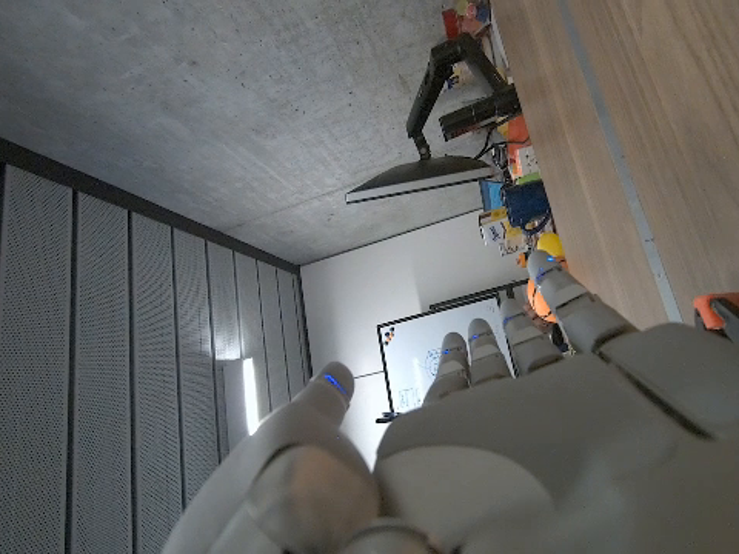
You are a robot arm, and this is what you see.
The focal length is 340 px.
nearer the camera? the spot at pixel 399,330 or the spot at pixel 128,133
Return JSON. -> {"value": "spot at pixel 128,133"}
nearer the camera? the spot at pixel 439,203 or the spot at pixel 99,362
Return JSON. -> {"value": "spot at pixel 99,362"}
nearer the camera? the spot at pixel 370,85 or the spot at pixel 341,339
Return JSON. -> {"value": "spot at pixel 370,85"}
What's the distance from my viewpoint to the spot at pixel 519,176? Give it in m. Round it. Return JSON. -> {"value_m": 0.8}
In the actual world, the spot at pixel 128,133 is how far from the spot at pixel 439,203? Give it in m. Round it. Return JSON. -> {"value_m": 1.5}
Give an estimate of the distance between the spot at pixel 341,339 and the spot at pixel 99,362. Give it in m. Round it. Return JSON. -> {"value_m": 1.4}
